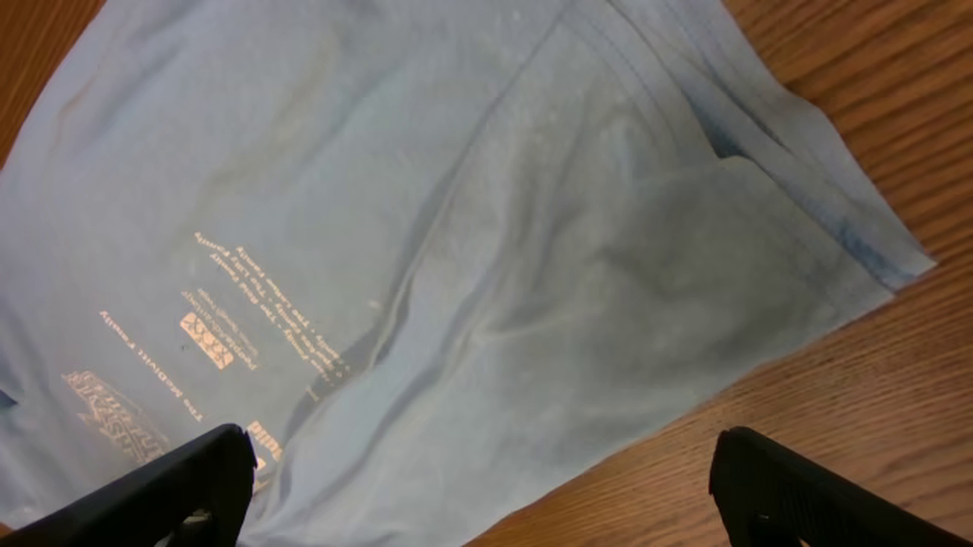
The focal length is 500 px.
Right or left: which way to slide the gripper toward the T-shirt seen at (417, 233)? -> left
From the tips of the fingers, how far forward along the approach axis is the T-shirt? -> 16 centimeters
